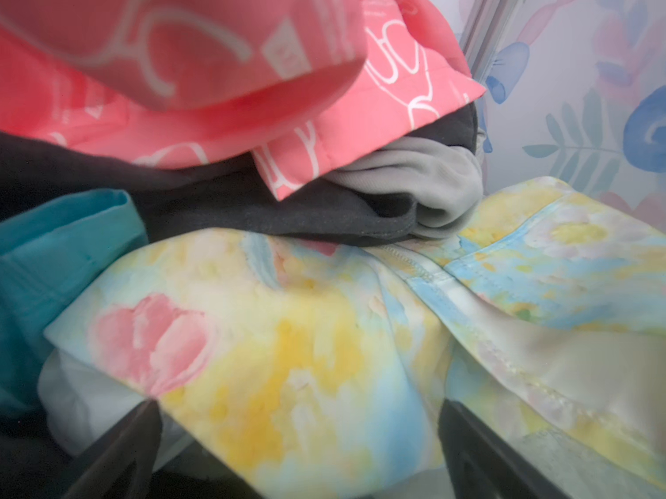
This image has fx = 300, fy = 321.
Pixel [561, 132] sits thirty-four centimetres from the camera.
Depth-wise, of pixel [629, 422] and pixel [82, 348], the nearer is pixel [82, 348].
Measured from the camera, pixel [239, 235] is eleven centimetres away.
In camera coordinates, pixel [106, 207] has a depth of eight centimetres.
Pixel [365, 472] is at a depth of nine centimetres.
